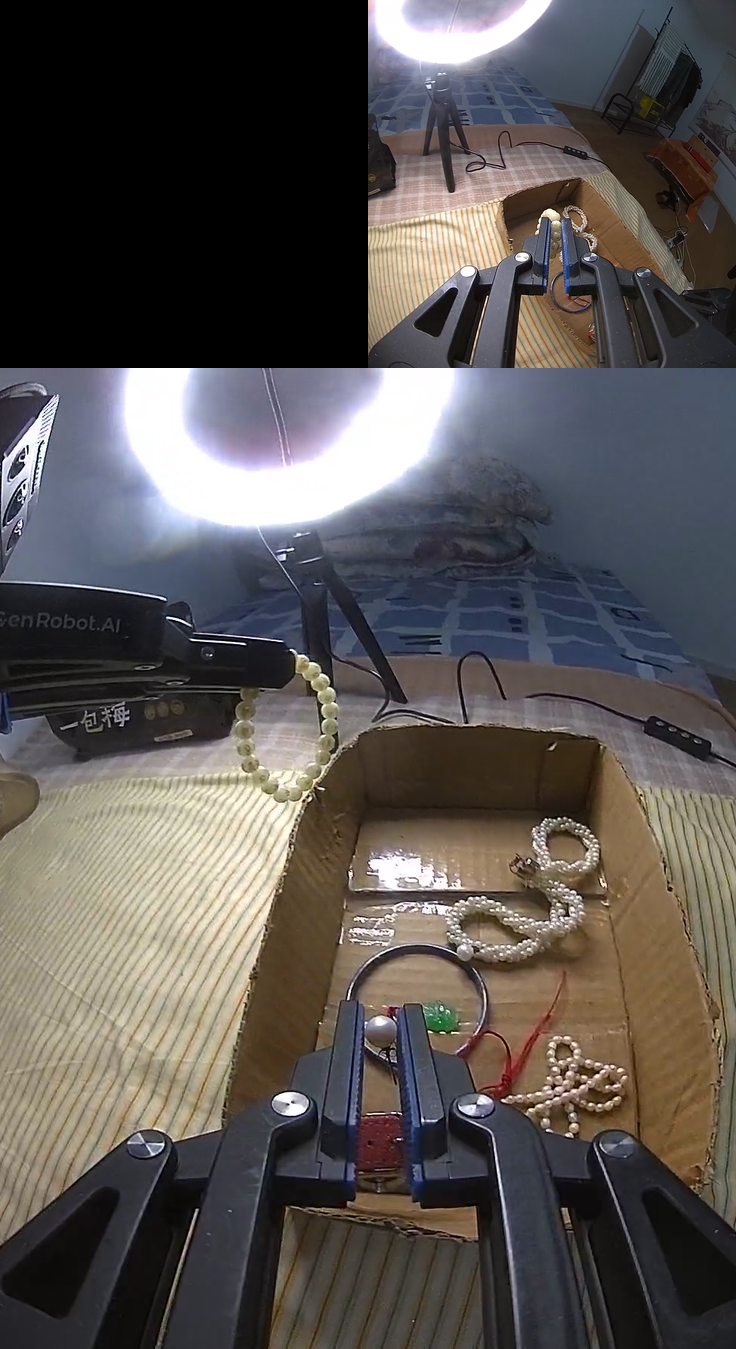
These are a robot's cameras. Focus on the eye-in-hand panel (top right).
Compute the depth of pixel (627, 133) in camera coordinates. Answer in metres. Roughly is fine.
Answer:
In this image, the depth of pixel (627, 133) is roughly 1.86 metres.
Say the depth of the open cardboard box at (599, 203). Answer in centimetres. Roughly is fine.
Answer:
Measured from the camera, the open cardboard box at (599, 203) is 30 centimetres away.
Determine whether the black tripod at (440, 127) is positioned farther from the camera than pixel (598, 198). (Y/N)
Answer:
N
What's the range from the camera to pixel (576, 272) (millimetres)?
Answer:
The camera is separated from pixel (576, 272) by 72 millimetres.
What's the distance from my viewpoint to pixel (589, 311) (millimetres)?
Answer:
Pixel (589, 311) has a depth from the camera of 205 millimetres.
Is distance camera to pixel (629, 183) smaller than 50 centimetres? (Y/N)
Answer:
N
